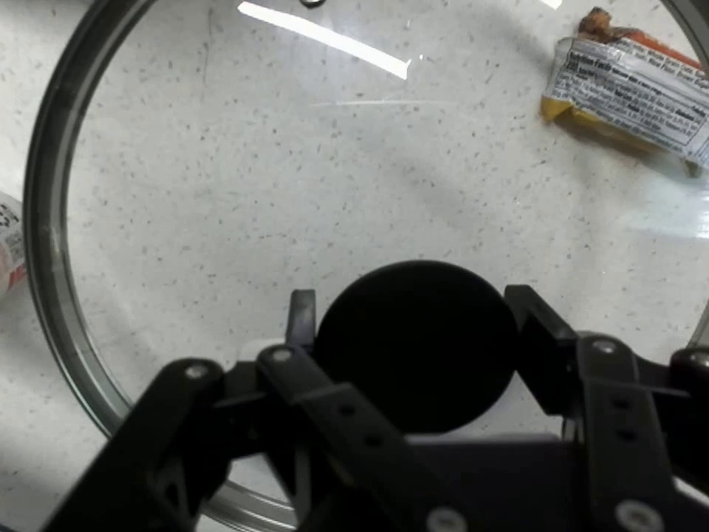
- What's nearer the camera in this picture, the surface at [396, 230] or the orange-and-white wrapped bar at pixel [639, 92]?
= orange-and-white wrapped bar at pixel [639, 92]
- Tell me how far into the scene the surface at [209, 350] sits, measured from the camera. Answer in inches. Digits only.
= 12.1
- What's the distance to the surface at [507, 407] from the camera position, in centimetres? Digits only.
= 34.5
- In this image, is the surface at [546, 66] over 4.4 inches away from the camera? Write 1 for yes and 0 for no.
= 1
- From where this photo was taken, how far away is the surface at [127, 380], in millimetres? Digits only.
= 310
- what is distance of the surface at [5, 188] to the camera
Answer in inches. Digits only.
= 10.2
